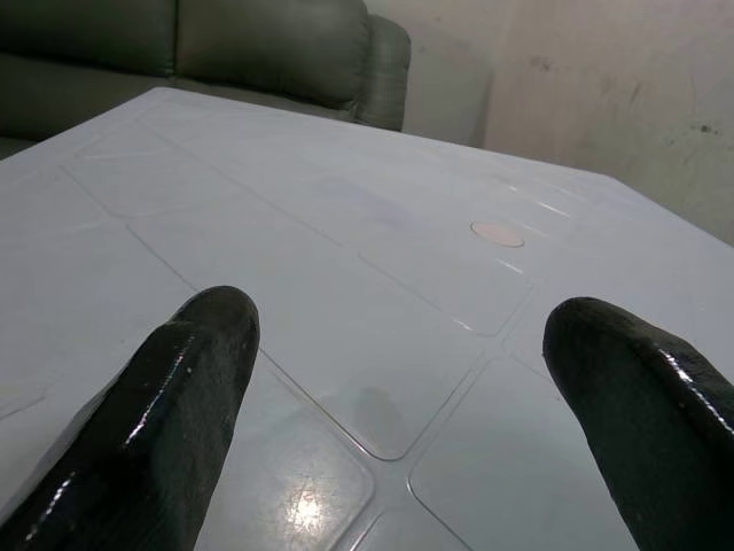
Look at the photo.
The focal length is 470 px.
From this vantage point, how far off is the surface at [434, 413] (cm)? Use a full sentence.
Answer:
From the viewpoint of this photo, the surface at [434, 413] is 19.4 cm away.
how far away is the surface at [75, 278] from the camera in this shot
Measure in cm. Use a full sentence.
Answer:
The photo places the surface at [75, 278] at a depth of 22.1 cm.
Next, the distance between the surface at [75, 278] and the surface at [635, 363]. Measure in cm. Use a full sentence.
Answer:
The Euclidean distance from the surface at [75, 278] to the surface at [635, 363] measures 23.6 cm.
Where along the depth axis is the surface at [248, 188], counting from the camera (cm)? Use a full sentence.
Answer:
The estimated depth of the surface at [248, 188] from the camera is 38.3 cm.
